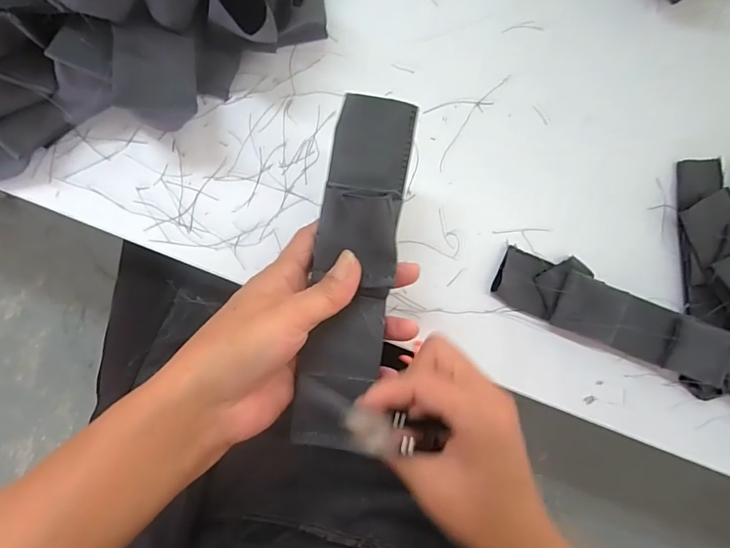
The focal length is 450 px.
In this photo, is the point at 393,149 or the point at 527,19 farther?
the point at 527,19

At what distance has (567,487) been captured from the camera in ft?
4.105

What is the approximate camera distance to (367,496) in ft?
1.050

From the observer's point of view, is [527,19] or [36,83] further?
[527,19]

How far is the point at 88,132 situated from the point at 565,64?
36.9 cm

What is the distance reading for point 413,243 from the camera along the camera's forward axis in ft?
1.155

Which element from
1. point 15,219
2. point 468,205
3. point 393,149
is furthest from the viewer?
point 15,219

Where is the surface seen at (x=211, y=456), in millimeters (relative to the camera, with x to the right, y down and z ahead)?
(-72, 86, 211)

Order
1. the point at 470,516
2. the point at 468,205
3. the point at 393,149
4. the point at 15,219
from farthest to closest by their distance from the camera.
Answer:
the point at 15,219
the point at 468,205
the point at 393,149
the point at 470,516

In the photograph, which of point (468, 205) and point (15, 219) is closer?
point (468, 205)

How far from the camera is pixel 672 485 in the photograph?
46.46 inches

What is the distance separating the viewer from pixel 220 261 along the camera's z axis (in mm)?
326

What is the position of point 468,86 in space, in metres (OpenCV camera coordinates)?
(0.080, -0.147, 0.357)

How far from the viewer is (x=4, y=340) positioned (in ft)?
3.324

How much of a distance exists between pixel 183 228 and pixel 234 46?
128mm

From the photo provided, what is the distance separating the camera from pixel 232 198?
1.071 ft

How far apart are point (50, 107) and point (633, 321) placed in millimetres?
449

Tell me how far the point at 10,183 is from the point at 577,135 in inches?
16.57

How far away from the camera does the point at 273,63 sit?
328 millimetres

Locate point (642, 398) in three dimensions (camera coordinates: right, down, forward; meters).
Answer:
(0.232, 0.104, 0.388)

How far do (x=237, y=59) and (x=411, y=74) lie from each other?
0.424 ft

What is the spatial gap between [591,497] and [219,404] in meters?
1.346

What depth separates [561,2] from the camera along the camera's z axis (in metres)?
0.372
